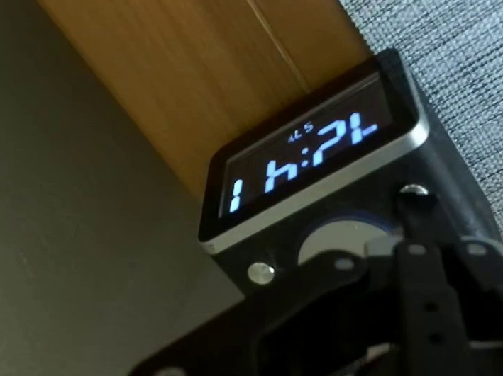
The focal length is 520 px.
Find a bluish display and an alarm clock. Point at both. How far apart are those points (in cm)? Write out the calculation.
Bluish display: at (347, 118), depth ≈ 20.4 cm
Alarm clock: at (310, 175), depth ≈ 19.3 cm
Difference in the image plane ≈ 2.6 cm
Depth difference = 20.4 − 19.3 = 1.1 cm
Distance = √(difference in the image plane² + depth difference²) = √(2.6² + 1.1²) = 2.8 cm
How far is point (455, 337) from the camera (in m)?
0.089
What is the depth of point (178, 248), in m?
0.646
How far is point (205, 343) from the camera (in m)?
0.095
